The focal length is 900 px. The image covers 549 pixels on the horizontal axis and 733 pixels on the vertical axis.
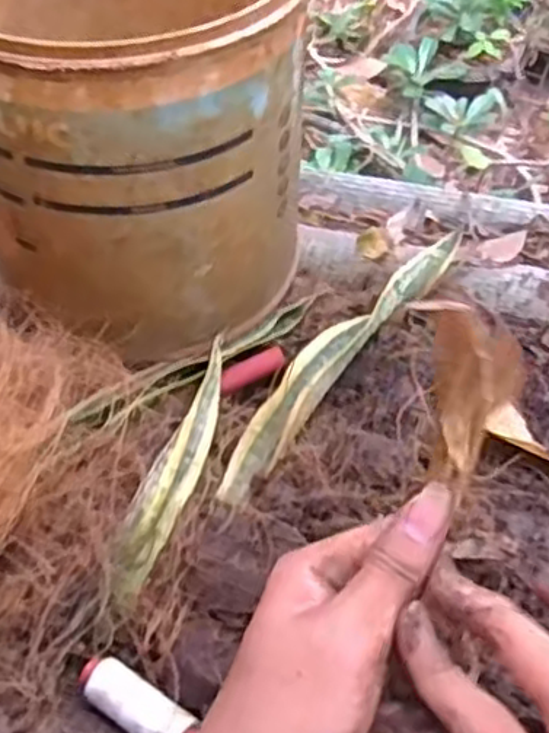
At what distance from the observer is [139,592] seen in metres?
0.398

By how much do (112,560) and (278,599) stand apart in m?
0.115

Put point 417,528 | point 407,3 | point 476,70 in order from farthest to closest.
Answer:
point 407,3 > point 476,70 > point 417,528

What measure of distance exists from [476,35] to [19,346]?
1.623m

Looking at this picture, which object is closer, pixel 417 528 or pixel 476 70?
pixel 417 528

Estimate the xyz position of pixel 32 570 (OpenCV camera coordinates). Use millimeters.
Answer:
(-105, 87, 395)

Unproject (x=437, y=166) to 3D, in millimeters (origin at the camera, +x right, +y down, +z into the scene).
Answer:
(332, -409, 1815)

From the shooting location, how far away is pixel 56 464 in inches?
16.32

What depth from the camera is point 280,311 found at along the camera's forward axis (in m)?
0.494

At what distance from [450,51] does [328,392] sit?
4.956 feet

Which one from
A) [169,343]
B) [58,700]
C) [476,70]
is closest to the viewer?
[58,700]

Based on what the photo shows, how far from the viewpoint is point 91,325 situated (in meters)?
0.450

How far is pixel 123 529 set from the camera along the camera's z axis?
15.87 inches

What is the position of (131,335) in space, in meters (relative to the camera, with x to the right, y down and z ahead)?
(-0.072, -0.016, 0.448)

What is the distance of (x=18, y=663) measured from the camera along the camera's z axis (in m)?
0.388

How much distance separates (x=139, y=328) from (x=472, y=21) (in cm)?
156.2

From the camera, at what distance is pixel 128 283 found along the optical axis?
428 millimetres

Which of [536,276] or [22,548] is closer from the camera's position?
[22,548]

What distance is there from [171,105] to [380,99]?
5.402ft

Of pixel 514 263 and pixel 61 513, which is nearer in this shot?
pixel 61 513

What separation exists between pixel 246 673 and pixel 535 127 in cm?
192.8

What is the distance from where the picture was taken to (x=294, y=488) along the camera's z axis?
401 mm

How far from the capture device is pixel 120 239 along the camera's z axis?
41.0 cm
